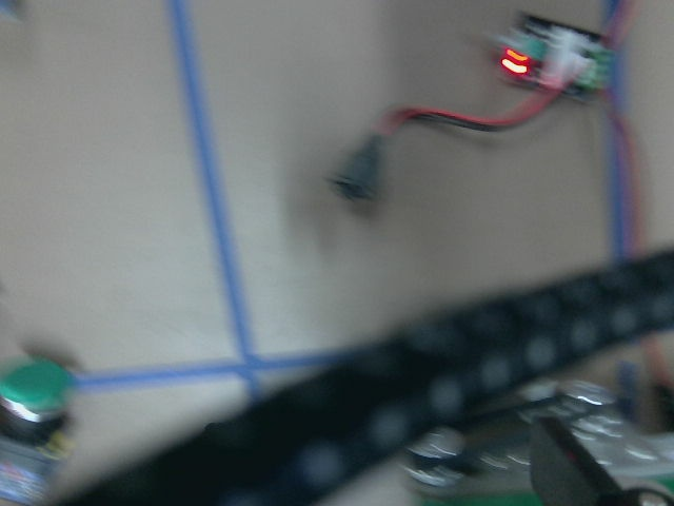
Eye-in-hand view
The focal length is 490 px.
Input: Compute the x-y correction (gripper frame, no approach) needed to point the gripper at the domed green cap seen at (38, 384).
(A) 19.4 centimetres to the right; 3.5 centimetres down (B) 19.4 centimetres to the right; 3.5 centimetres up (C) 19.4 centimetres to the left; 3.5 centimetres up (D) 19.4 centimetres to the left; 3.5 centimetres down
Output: (D) 19.4 centimetres to the left; 3.5 centimetres down
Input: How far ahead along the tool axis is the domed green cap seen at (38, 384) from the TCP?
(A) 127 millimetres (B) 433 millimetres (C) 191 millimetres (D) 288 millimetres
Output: (A) 127 millimetres
